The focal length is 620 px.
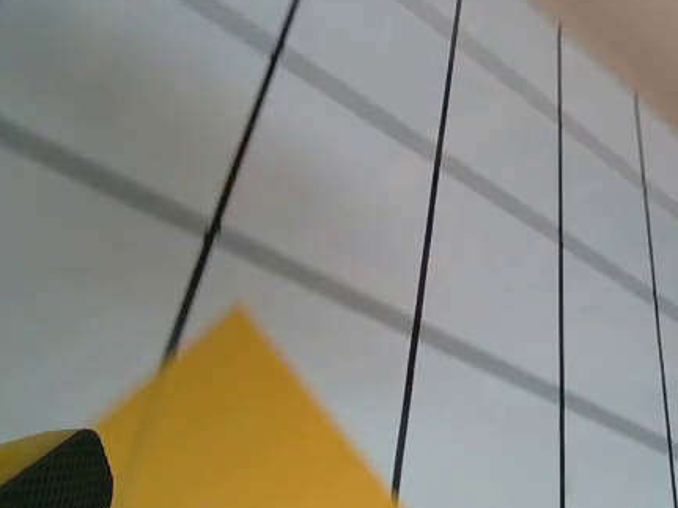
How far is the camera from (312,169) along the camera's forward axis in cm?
27.5

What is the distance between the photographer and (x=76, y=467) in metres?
0.09

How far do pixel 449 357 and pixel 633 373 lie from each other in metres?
0.15

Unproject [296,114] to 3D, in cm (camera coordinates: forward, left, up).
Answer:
(28.1, 1.9, 6.3)

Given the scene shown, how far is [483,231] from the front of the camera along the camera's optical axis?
32.6 centimetres

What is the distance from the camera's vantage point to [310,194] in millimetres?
270

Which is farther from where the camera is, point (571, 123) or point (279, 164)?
point (571, 123)

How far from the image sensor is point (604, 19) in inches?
19.02

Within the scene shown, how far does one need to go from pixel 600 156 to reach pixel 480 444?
0.25 meters

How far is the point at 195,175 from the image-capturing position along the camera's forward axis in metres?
0.24

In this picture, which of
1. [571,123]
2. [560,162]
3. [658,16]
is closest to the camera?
[560,162]

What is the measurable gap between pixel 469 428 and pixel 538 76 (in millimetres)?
262

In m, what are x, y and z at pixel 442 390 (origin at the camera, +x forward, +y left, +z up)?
(0.273, -0.046, -0.060)

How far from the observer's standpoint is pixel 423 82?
34.2cm

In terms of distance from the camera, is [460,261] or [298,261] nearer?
[298,261]

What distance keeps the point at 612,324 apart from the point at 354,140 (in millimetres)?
199

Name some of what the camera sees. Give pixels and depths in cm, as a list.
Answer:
- sheet (277, 482): 21.8 cm

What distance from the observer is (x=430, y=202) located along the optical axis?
1.021 ft
